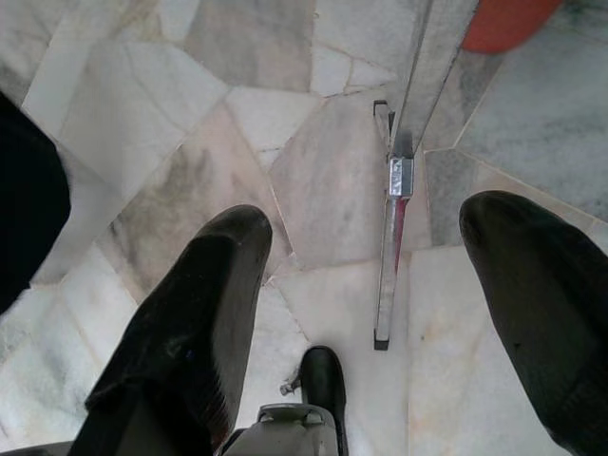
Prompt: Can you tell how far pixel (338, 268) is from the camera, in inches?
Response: 25in

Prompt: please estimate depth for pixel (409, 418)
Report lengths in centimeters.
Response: 60cm

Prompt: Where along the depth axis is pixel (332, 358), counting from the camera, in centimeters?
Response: 61cm

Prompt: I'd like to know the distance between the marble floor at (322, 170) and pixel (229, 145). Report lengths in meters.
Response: 0.18m

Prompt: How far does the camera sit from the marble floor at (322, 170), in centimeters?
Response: 67cm

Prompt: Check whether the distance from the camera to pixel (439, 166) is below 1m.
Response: yes

